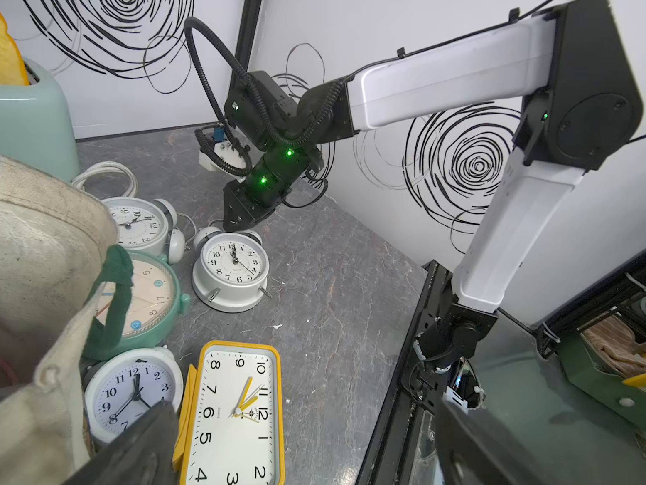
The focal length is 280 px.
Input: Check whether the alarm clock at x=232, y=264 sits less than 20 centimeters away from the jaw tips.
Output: no
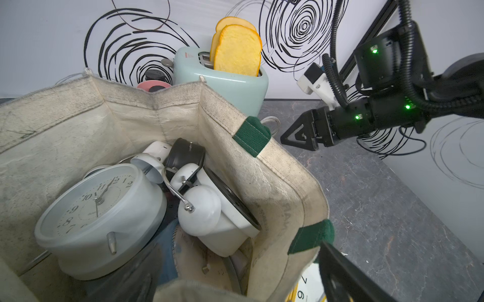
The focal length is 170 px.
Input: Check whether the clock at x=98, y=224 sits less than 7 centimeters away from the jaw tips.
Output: no
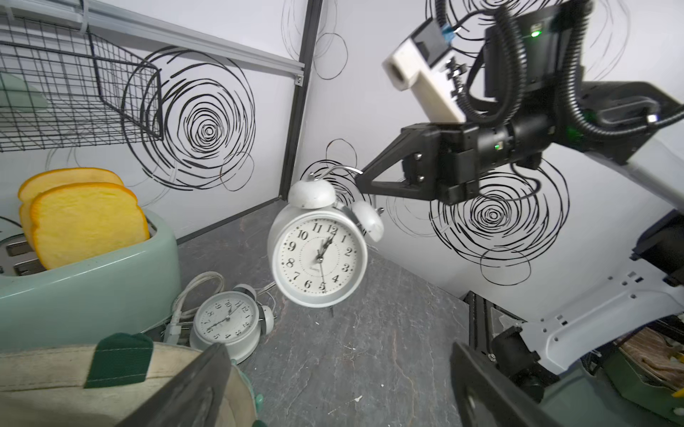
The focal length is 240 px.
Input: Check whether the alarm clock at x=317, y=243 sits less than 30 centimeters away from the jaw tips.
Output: yes
